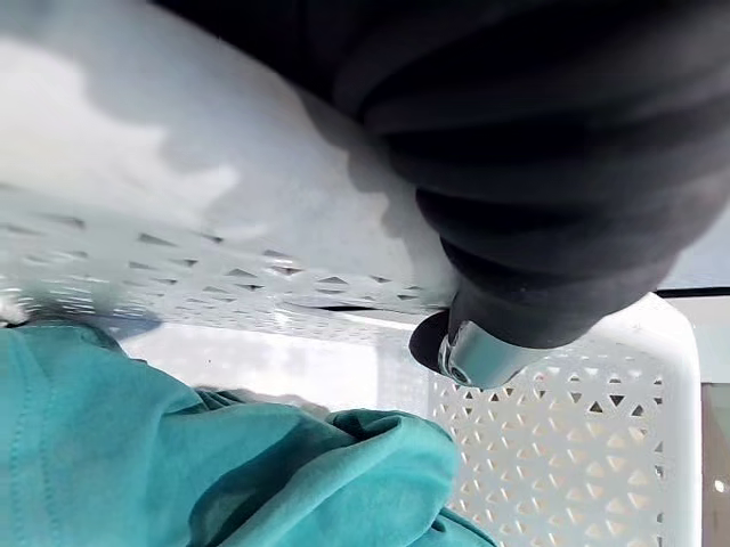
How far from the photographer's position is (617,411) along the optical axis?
16.4 centimetres

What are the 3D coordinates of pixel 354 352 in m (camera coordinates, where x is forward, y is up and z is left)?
(0.285, -0.056, 0.017)

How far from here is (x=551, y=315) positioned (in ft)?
0.23

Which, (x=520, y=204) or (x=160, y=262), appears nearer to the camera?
(x=520, y=204)

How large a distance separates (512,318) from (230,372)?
20.6 centimetres

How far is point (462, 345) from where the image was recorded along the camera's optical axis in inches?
3.69

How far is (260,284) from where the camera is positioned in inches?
4.34

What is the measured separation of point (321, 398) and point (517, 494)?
0.476ft

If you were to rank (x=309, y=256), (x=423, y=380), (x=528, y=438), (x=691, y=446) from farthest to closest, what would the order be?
(x=423, y=380) > (x=528, y=438) > (x=691, y=446) > (x=309, y=256)

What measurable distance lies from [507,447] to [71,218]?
0.22 meters

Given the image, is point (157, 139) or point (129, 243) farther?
point (129, 243)

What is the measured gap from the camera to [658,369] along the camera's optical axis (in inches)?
6.07

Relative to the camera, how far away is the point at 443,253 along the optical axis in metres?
0.08

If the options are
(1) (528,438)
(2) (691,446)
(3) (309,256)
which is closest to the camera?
(3) (309,256)

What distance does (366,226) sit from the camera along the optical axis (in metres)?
0.07

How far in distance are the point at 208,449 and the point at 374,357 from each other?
7.48 inches

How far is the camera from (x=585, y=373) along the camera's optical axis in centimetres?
17.5

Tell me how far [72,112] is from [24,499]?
0.325 ft

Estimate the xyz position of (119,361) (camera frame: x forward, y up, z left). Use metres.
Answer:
(0.118, -0.026, 0.088)

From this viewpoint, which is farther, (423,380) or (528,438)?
(423,380)

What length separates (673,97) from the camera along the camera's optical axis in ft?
0.12

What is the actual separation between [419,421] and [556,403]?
0.09 meters

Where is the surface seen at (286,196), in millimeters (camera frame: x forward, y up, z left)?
(62, 16, 16)
